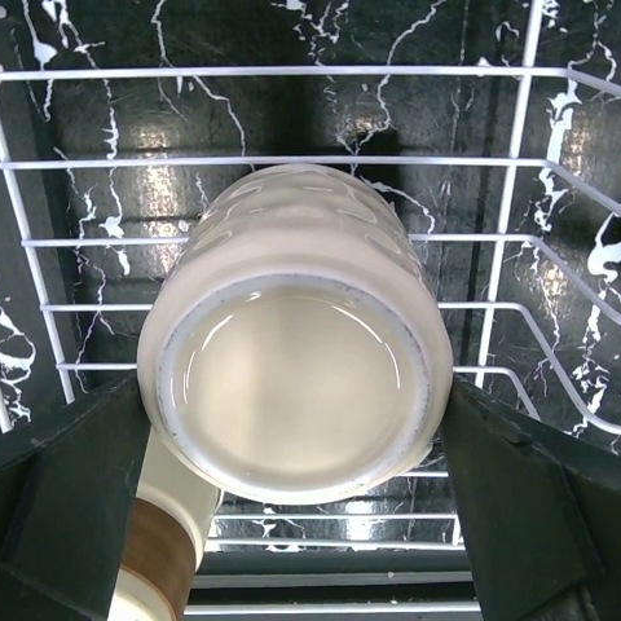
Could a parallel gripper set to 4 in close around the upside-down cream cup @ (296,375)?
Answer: yes
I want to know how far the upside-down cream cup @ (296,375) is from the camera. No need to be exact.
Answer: 13 cm
